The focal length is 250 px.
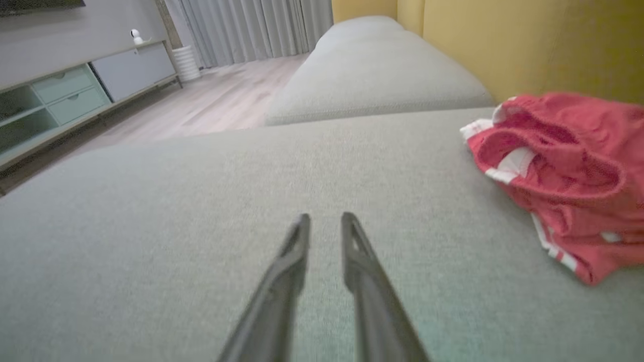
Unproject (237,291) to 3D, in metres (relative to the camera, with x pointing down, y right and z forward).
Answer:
(0.068, -0.063, 0.184)

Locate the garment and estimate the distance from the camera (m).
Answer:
(563, 171), 0.172 m

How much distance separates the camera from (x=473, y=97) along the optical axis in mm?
530

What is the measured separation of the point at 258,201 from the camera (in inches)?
9.97

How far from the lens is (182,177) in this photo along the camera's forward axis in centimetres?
31.8

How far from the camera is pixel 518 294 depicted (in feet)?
0.504

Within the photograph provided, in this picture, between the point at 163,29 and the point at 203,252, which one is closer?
the point at 203,252

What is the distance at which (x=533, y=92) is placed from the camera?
480mm

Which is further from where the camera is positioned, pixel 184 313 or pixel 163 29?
pixel 163 29

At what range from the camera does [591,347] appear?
128 millimetres

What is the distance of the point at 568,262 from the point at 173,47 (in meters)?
3.813

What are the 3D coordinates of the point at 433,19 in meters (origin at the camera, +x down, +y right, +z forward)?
(-0.824, 0.505, 1.093)

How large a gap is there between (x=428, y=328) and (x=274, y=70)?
3127mm

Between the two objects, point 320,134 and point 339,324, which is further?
point 320,134

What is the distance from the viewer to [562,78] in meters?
0.435

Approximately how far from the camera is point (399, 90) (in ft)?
1.834

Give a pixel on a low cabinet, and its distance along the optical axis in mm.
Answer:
(75,95), 1698 mm

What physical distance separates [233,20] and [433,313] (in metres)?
4.200

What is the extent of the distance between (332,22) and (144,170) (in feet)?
11.802
